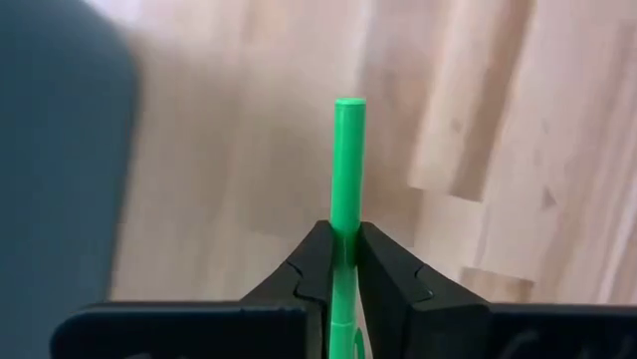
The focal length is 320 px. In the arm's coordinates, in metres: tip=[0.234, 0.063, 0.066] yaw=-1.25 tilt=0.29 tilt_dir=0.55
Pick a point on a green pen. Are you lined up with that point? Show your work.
Green pen: at (350, 106)
Spot straight below the gripper: (347, 203)
Error right in the image ~ 0.000 m
Error up in the image ~ 0.041 m
Image right, in the arm's axes = (cos(yaw), sin(yaw)) = (cos(-1.25), sin(-1.25)) = (0.315, -0.949)
Image up, in the arm's axes = (-sin(yaw), cos(yaw)) = (0.949, 0.315)
Move = error right * image right + error up * image up = 0.000 * (0.315, -0.949) + 0.041 * (0.949, 0.315) = (0.039, 0.013) m
New position = tip + move = (0.234, 0.063) + (0.039, 0.013) = (0.273, 0.076) m
Length of the move = sqrt(0.039**2 + 0.013**2) = 0.041 m
Lined up (within 0.02 m)? 0.041 >= 0.02, so no
